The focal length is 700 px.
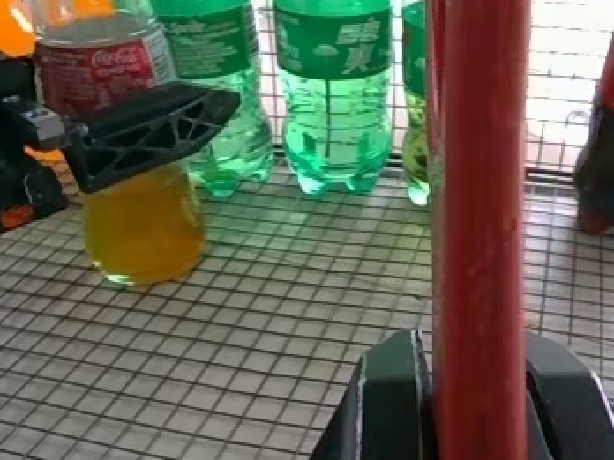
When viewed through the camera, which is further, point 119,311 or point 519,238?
point 119,311

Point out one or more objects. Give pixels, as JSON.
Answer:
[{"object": "glass bottle", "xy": [117, 76]}]

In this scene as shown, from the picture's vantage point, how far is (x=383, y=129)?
1.247 feet

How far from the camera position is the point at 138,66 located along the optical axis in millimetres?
289

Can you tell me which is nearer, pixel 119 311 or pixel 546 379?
pixel 546 379

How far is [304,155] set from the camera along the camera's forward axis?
1.274ft

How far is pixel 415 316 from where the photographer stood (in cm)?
30.4

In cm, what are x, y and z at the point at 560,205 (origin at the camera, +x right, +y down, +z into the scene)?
(14.2, -1.4, 38.1)

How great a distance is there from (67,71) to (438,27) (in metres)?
0.25

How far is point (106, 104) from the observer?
0.29 meters

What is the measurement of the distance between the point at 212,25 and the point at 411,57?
99mm

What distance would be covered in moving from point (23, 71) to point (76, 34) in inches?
1.20

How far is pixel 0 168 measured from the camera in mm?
258

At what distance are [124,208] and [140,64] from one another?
63 mm

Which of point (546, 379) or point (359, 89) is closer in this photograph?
point (546, 379)

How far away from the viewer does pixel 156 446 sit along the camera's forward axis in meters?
0.25

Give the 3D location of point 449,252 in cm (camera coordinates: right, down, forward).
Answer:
(1.2, 0.2, 6.0)

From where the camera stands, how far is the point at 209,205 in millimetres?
407
